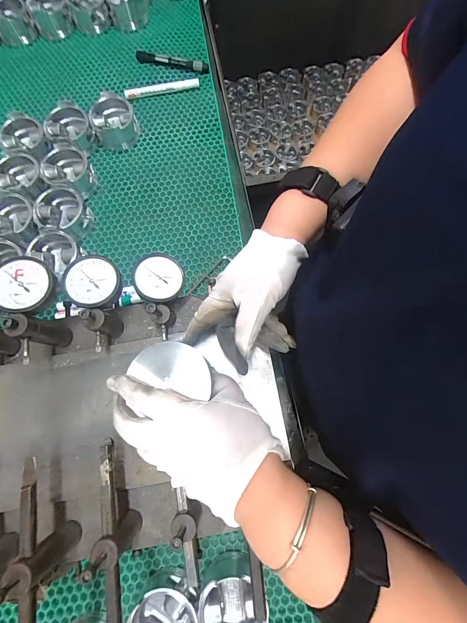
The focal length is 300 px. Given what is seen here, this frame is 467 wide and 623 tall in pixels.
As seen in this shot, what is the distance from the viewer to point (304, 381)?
1.068ft

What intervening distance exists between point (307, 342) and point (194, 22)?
0.820 meters

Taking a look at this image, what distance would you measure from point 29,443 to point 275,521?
0.268 meters

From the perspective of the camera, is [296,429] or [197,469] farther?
[296,429]

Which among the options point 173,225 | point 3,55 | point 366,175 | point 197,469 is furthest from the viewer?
point 3,55

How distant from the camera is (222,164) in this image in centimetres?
55.5

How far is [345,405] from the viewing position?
28.4 centimetres

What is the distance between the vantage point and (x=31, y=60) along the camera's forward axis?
68.0cm

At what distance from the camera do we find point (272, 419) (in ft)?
1.049

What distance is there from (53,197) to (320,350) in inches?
19.94

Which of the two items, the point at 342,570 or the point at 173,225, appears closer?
the point at 342,570

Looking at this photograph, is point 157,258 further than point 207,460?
Yes

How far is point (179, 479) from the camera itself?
0.798 feet

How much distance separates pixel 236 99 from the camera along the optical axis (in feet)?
4.334

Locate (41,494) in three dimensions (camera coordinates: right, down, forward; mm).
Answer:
(-193, 185, 300)

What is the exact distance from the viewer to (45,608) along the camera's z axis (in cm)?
38.1

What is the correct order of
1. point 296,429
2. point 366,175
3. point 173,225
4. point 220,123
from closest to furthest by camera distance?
1. point 366,175
2. point 296,429
3. point 173,225
4. point 220,123

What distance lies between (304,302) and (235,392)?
0.119 meters

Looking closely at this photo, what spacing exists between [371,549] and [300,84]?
1.705 m

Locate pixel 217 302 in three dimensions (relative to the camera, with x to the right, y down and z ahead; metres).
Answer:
(-0.015, -0.008, 0.280)

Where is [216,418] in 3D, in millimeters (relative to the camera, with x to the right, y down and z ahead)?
(-13, 84, 234)

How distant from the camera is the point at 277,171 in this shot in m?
1.150

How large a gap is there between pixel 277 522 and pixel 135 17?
3.203 ft
